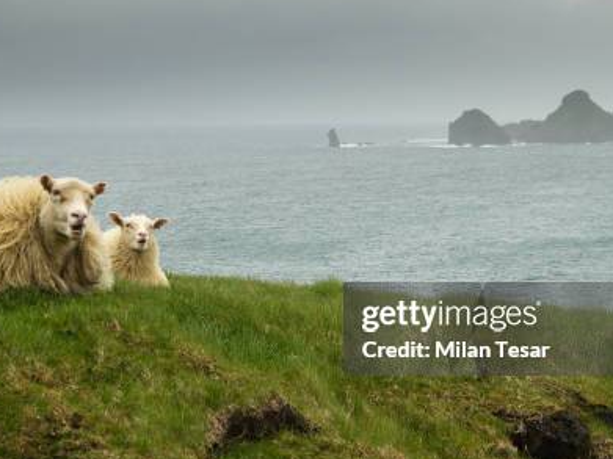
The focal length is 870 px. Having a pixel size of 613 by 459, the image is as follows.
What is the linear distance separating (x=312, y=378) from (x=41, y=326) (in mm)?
4225

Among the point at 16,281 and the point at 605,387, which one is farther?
the point at 605,387

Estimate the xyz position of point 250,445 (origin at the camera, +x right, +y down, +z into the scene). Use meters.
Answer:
(-0.74, 2.83, 11.44)

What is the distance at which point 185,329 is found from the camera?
45.6 ft

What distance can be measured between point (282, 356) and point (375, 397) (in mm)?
1669

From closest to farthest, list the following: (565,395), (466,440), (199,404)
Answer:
(199,404) → (466,440) → (565,395)

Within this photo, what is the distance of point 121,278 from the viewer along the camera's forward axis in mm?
18378

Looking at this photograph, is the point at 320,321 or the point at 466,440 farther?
the point at 320,321

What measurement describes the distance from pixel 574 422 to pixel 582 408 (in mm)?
1937

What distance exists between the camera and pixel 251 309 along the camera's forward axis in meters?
16.0

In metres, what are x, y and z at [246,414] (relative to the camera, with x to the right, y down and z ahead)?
(-0.81, 2.49, 11.77)

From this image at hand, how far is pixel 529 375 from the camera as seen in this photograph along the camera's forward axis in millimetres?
16930

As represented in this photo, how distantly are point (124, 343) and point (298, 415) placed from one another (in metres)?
2.79

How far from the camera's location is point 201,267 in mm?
79488

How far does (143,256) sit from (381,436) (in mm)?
7909

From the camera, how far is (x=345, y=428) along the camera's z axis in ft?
41.4

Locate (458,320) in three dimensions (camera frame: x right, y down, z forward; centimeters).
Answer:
(324, 194, 1889)

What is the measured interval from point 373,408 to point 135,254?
23.4ft

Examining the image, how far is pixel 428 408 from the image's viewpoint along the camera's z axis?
1459cm

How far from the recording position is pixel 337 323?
670 inches

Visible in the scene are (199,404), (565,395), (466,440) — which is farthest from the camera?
(565,395)

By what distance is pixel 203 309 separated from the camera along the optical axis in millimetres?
15308
